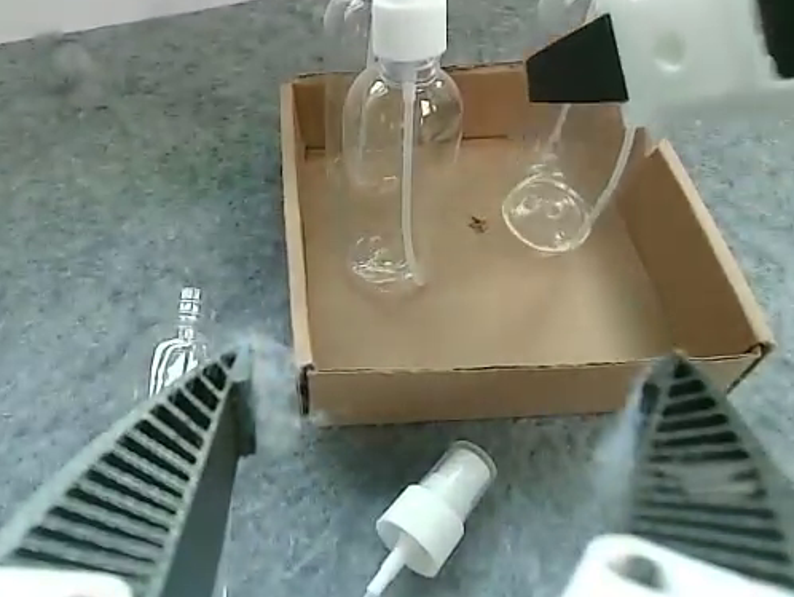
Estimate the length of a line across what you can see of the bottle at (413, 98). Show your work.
Actual size ≈ 3.7 cm
Opposite edges: (348, 96), (460, 100)
Apparent size = √((460 - 348)² + (100 - 96)²) = 112 px
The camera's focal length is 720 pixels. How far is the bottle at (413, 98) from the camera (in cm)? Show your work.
Distance from the camera = focal length × actual size / apparent size = 720 × 3.7 / 112 = 23.8 cm
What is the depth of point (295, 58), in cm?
40.5
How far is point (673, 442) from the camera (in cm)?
9.5
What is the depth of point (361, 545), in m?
0.235
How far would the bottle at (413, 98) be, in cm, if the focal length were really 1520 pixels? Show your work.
Distance from the camera = focal length × actual size / apparent size = 1520 × 3.7 / 112 = 50.2 cm
